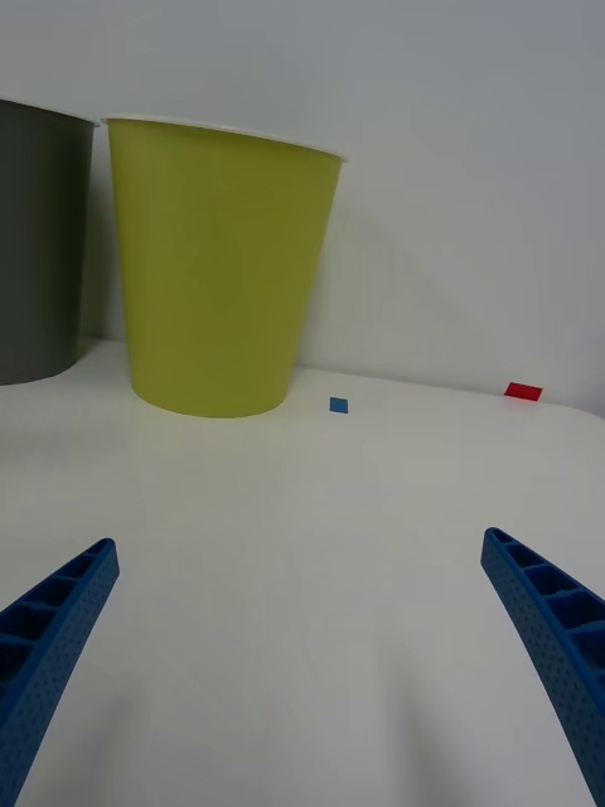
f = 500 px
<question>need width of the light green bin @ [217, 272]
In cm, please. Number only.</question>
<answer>16.7</answer>
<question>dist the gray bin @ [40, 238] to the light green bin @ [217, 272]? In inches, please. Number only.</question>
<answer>6.3</answer>
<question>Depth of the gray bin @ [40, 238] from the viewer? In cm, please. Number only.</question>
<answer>41.0</answer>
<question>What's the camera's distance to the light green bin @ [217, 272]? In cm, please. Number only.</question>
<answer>38.3</answer>
